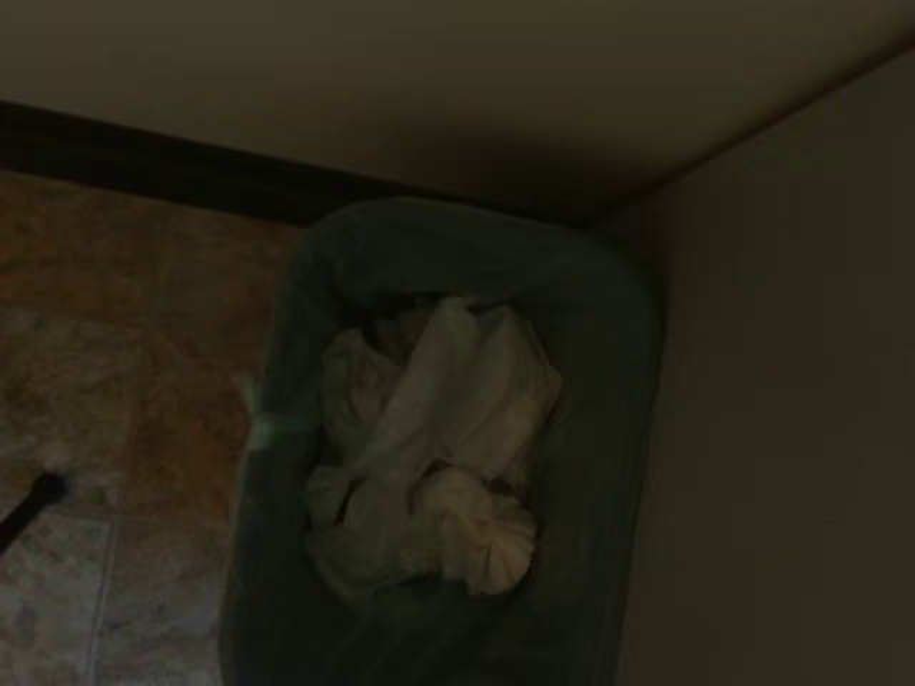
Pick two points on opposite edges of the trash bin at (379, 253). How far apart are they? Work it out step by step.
Actual size ~ 26.0 cm
Edges: (261, 434), (639, 486)
Size in pixels = sqrt((639 - 261)**2 + (486 - 434)**2) = 382 px
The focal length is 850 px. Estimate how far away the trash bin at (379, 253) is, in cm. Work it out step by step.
Depth = focal length * actual size / size in pixels = 850 * 26.0 / 382 = 57.9 cm
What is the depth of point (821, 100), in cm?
42.9
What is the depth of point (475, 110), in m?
0.599
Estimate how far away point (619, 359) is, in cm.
63.0
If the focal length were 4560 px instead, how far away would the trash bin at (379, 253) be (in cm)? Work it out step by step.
Depth = focal length * actual size / size in pixels = 4560 * 26.0 / 382 = 310.4 cm
